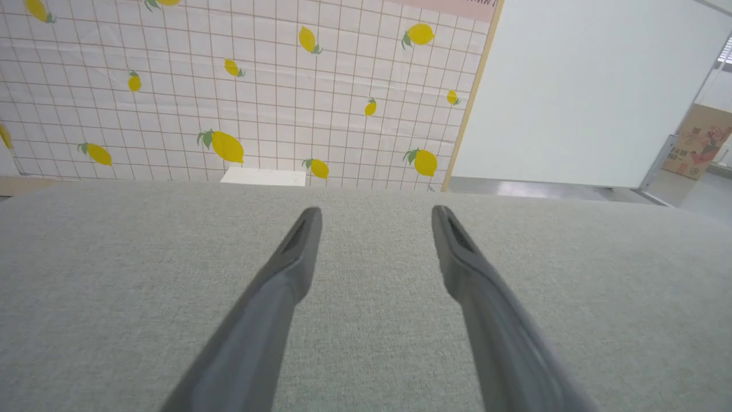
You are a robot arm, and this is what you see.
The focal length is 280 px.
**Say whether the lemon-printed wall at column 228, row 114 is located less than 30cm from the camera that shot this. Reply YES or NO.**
NO

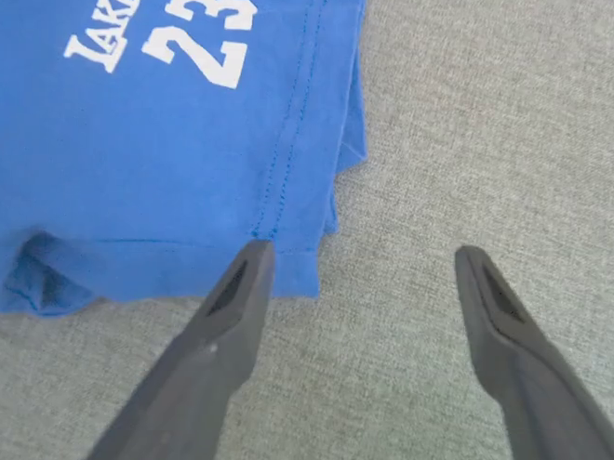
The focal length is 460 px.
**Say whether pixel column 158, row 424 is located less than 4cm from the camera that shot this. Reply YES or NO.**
NO

